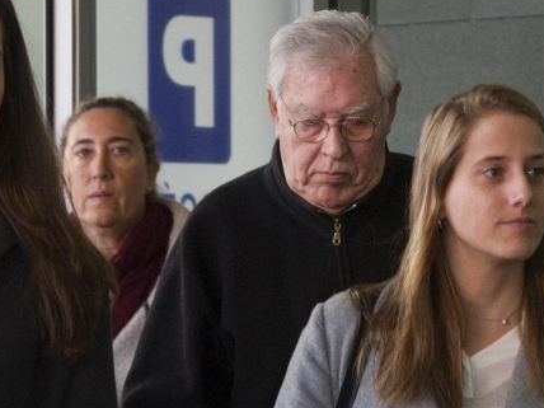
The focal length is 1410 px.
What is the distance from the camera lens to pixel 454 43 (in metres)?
6.22

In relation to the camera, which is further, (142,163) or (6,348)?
(142,163)

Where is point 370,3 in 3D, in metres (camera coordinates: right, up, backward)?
(0.45, 0.92, -6.44)

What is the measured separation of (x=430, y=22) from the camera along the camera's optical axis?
20.7 feet

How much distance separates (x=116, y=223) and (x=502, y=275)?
227 cm

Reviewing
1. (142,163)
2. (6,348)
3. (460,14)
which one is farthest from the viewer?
(460,14)

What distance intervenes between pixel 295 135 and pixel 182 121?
361cm

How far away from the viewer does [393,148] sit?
21.3 feet

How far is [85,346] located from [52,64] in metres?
4.48

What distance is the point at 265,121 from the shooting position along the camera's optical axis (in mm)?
7027

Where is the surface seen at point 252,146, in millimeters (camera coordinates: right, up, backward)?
(-98, 285, -7002)

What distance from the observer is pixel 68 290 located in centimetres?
244

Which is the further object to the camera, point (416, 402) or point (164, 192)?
point (164, 192)

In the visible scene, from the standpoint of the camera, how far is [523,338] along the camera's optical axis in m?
2.88

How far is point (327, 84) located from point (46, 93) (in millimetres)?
3692

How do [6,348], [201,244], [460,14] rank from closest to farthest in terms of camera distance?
[6,348] → [201,244] → [460,14]

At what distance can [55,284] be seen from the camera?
2432 millimetres

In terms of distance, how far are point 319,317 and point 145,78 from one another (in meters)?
3.96

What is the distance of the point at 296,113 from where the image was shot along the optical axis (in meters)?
3.26

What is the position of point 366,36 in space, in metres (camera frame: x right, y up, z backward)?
(0.22, 0.40, -3.34)

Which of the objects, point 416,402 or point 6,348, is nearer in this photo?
point 6,348

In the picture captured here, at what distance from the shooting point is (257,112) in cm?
698

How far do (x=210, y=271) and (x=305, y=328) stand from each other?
397 mm
